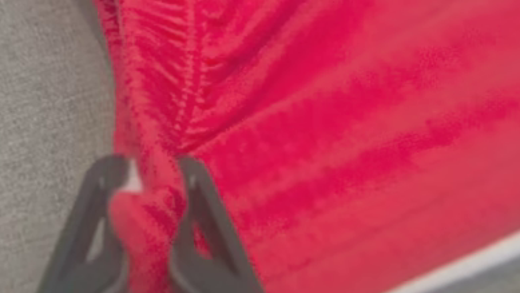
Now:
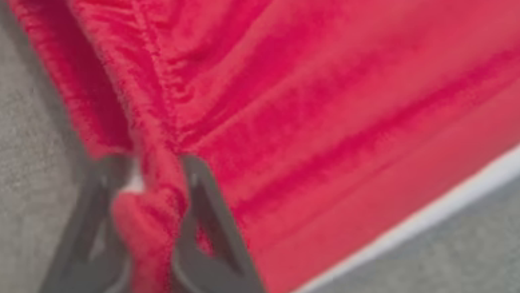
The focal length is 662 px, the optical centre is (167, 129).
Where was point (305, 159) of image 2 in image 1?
moved
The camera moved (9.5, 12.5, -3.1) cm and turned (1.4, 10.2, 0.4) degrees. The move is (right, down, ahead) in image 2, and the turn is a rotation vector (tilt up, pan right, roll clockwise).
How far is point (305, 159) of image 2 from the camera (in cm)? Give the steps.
In image 1: it moved, so can't triangulate
Depth by eye ≈ 14.8 cm
